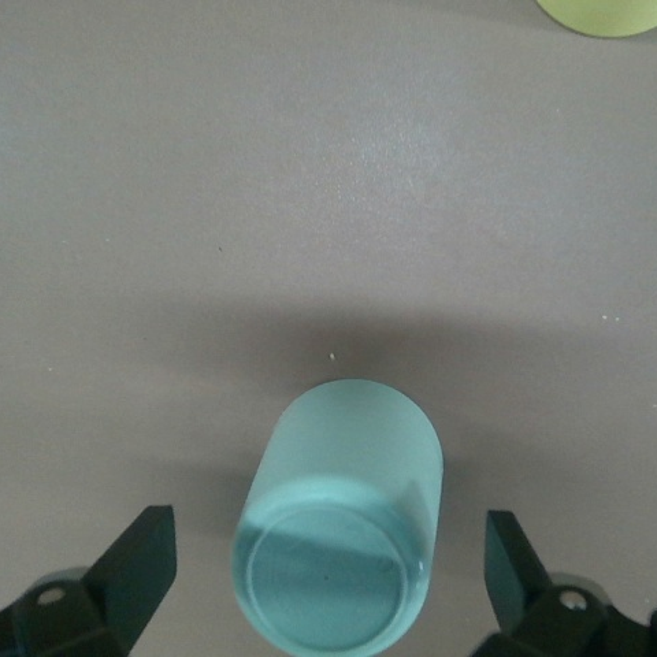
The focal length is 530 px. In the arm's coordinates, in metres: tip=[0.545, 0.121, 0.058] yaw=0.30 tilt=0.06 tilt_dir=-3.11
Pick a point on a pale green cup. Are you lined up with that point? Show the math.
Pale green cup: pixel (340, 534)
Where the gripper would land: (335, 523)
Error right in the image ≈ 0.003 m
Error up in the image ≈ 0.006 m (measured parallel to the ground, though from here the point appears below the landing spot)
Image right, in the arm's axes = (cos(yaw), sin(yaw)) = (cos(0.30), sin(0.30)) = (0.955, 0.296)
Image up, in the arm's axes = (-sin(yaw), cos(yaw)) = (-0.296, 0.955)
Move = error right × image right + error up × image up = 0.003 × (0.955, 0.296) + 0.006 × (-0.296, 0.955) = (0.001, 0.007) m
Goal = tip + move = (0.545, 0.121) + (0.001, 0.007) = (0.546, 0.128) m
Length of the move = √(0.001² + 0.007²) = 0.007 m
Lined up (within 0.02 m)? 0.007 < 0.02, so yes
